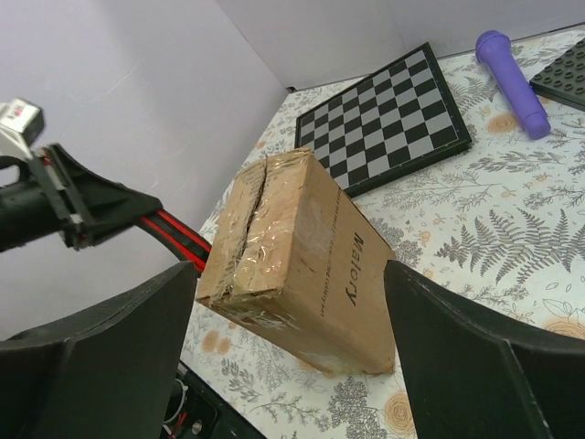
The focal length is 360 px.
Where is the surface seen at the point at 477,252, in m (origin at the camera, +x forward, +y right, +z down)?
(0.427, 0.221, 0.035)

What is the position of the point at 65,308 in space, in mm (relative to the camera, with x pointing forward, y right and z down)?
(727, -465, 174)

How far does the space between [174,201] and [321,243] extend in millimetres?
610

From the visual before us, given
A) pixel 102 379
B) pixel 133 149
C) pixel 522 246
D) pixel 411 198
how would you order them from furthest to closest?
1. pixel 133 149
2. pixel 411 198
3. pixel 522 246
4. pixel 102 379

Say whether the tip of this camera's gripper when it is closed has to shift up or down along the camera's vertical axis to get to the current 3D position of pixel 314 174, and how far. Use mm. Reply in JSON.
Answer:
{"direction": "up", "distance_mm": 69}

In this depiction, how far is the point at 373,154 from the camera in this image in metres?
0.607

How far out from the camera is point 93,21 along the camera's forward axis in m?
0.706

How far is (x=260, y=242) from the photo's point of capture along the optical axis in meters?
0.322

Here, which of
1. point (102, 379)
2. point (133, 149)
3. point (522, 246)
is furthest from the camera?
point (133, 149)

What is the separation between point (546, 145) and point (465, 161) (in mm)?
96

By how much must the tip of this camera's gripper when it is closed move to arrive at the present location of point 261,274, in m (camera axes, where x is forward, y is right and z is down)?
(0.148, -0.024, 0.023)

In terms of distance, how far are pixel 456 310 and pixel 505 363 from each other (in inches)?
1.10

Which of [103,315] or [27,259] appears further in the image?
[27,259]

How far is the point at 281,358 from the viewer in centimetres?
51.3

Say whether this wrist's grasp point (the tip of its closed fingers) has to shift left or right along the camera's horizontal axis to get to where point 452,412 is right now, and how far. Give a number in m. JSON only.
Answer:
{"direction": "right", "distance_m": 0.040}

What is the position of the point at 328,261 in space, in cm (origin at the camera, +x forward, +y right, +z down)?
(34.6, 3.4, 3.6)

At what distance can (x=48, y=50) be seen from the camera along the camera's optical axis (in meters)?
0.664

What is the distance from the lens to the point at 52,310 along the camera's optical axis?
2.337 ft

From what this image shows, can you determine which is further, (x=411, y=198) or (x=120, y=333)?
(x=411, y=198)

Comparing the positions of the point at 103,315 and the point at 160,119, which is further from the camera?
the point at 160,119

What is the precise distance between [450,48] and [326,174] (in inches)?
19.19

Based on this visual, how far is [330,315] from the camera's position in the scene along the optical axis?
327mm

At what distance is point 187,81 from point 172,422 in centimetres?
71.4

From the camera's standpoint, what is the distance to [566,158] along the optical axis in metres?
0.425

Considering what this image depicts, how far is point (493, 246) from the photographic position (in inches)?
16.52

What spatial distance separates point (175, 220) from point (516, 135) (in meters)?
0.458

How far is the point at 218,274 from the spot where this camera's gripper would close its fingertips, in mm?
195
